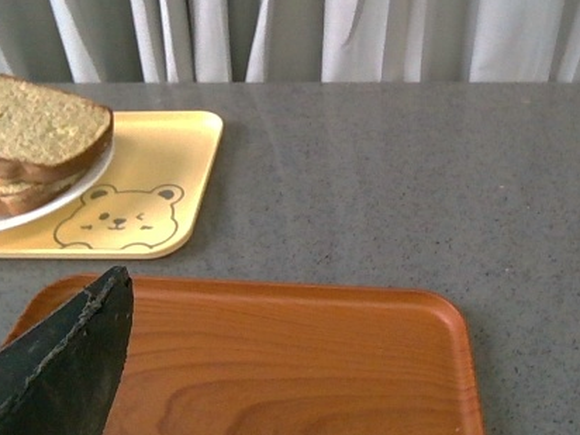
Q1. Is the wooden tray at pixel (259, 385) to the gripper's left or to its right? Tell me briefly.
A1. Left, no doubt.

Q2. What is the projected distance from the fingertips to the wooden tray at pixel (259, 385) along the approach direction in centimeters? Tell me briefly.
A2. Roughly 15.6cm ahead of the tips.

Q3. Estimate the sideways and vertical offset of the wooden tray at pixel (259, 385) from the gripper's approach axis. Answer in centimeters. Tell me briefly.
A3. Shift 4.5cm to the left and 22.8cm down.

